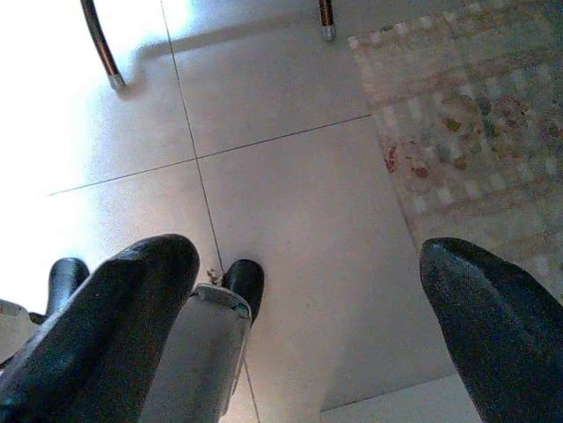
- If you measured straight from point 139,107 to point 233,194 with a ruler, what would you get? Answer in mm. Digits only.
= 246
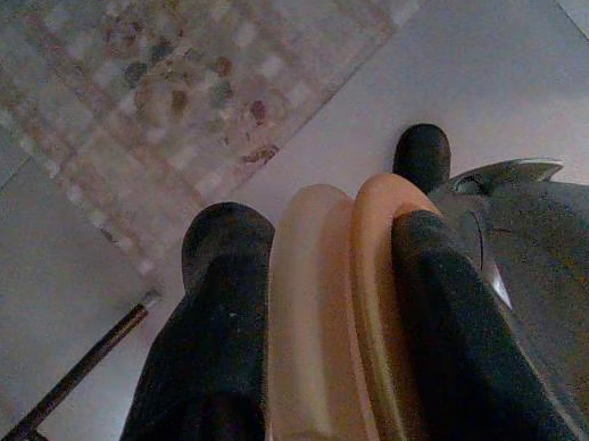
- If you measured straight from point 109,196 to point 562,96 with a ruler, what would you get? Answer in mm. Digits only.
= 635
